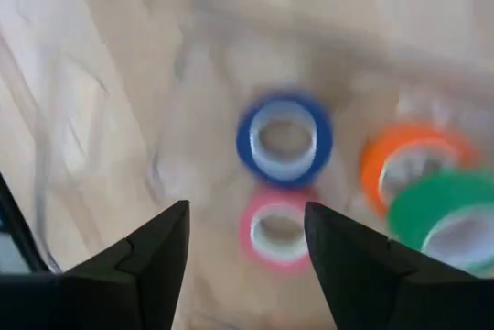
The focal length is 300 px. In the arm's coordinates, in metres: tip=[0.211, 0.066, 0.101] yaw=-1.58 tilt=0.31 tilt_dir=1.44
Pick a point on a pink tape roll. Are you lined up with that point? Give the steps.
Pink tape roll: at (279, 203)
Spot straight below the gripper: (286, 141)
Offset right in the image ≈ 0.000 m
Offset up in the image ≈ -0.043 m
Image right, in the arm's axes = (cos(yaw), sin(yaw)) = (cos(-1.58), sin(-1.58)) = (-0.009, -1.000)
Image up, in the arm's axes = (-sin(yaw), cos(yaw)) = (1.000, -0.009)
Move = offset right × image right + offset up × image up = 0.000 × (-0.009, -1.000) + (-0.043) × (1.000, -0.009) = (-0.043, 0.000) m
Target = tip + move = (0.211, 0.066) + (-0.043, 0.000) = (0.168, 0.066) m
Distance to move = √((-0.043)² + 0.000²) = 0.043 m
Lined up (within 0.02 m)? 0.043 ≥ 0.02, so no
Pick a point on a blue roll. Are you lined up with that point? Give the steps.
Blue roll: at (293, 106)
Spot straight below the gripper: (286, 141)
Offset right in the image ≈ 0.006 m
Offset up in the image ≈ 0.028 m
Image right, in the arm's axes = (cos(yaw), sin(yaw)) = (cos(-1.58), sin(-1.58)) = (-0.009, -1.000)
Image up, in the arm's axes = (-sin(yaw), cos(yaw)) = (1.000, -0.009)
Move = offset right × image right + offset up × image up = 0.006 × (-0.009, -1.000) + 0.028 × (1.000, -0.009) = (0.028, -0.006) m
Target = tip + move = (0.211, 0.066) + (0.028, -0.006) = (0.239, 0.060) m
Distance to move = √(0.028² + (-0.006)²) = 0.029 m
Lined up (within 0.02 m)? 0.029 ≥ 0.02, so no
